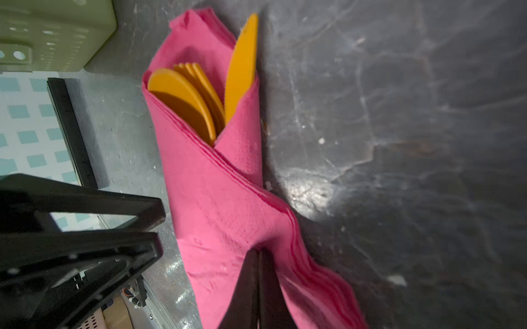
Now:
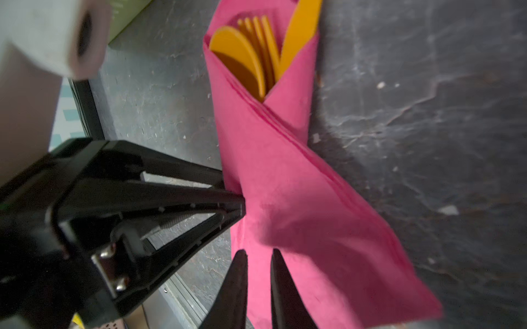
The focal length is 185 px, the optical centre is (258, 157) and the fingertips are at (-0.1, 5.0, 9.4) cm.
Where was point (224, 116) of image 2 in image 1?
[173, 157]
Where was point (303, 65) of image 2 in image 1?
[248, 111]
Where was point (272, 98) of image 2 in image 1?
[221, 142]
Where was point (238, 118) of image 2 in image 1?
[190, 160]
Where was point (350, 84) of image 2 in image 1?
[294, 136]
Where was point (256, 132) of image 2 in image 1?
[211, 176]
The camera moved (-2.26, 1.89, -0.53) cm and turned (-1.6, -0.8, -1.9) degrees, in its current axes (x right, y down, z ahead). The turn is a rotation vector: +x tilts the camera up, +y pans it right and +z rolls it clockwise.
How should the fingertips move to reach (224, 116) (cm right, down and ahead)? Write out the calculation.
Match in image 1: (173, 157)
Lens distortion: small
Corrected for the turn = (173, 157) rotated by (1.6, 0.8, 1.9) degrees = (176, 149)
Shift in x = 176 - 224 = -48 px
Pixels from centre = 176 - 258 = -82 px
Depth = (focal length × move right - pixels from centre × move ahead) / shift = (185 × (-2.26) - (-82) × (-0.53)) / (-48) = (-418.1 - 43.46) / (-48) = -461.56 / (-48) = 9.6 cm
Right of the camera = (x - centre x) × depth / focal length = (224 - 258) × 9.6 / 185 = -1.8 cm
Down from the camera = (y - centre y) × depth / focal length = (116 - 157) × 9.6 / 185 = -2.1 cm
Offset = (right, down, depth) - fingertips = (-1.8, -2.1, 9.6) - (-0.1, 5.0, 9.4) = (-1.7, -7.1, 0.2) cm
Would closing now pinch that exact spot? no
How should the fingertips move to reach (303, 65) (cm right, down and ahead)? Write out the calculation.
Match in image 1: (248, 111)
Lens distortion: small
Corrected for the turn = (248, 111) rotated by (1.6, 0.8, 1.9) degrees = (252, 105)
Shift in x = 252 - 303 = -51 px
Pixels from centre = 252 - 258 = -6 px
Depth = (focal length × move right - pixels from centre × move ahead) / shift = (185 × (-2.26) - (-6) × (-0.53)) / (-51) = (-418.1 - 3.18) / (-51) = -421.28 / (-51) = 8.3 cm
Right of the camera ≈ 2.0 cm
Down from the camera ≈ -3.9 cm
Offset = (right, down, depth) - fingertips = (2.0, -3.9, 8.3) - (-0.1, 5.0, 9.4) = (2.1, -8.9, -1.1) cm
Would closing now pinch that exact spot? no
